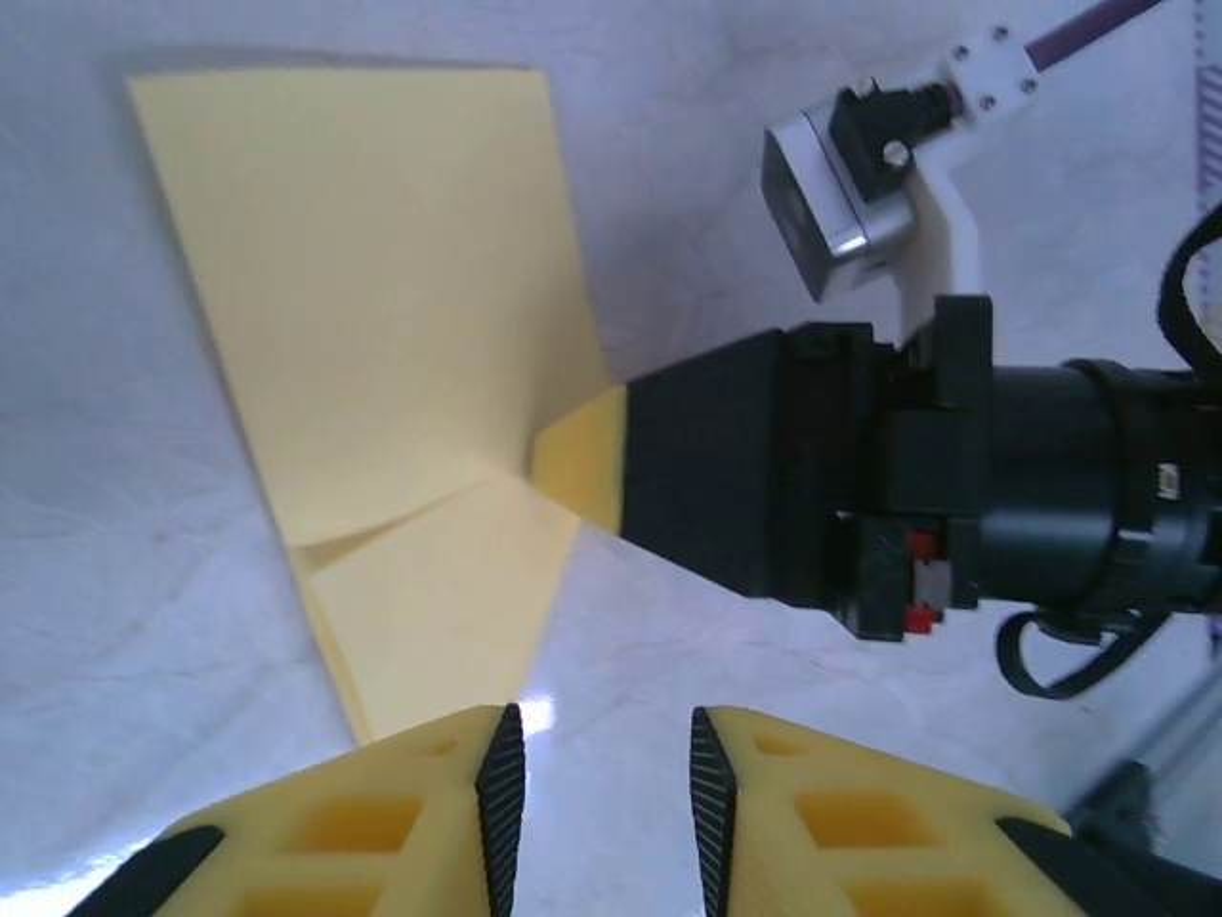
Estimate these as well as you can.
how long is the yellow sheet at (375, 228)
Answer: 15.8 cm.
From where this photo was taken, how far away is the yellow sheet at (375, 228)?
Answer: 17.7 cm.
